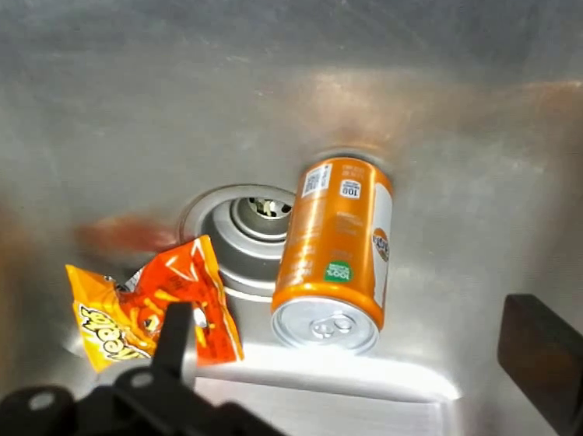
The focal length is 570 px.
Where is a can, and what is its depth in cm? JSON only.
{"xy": [330, 235], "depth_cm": 29.0}
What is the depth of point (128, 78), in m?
0.313
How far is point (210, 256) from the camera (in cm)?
41.7
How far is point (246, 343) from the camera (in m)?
0.469
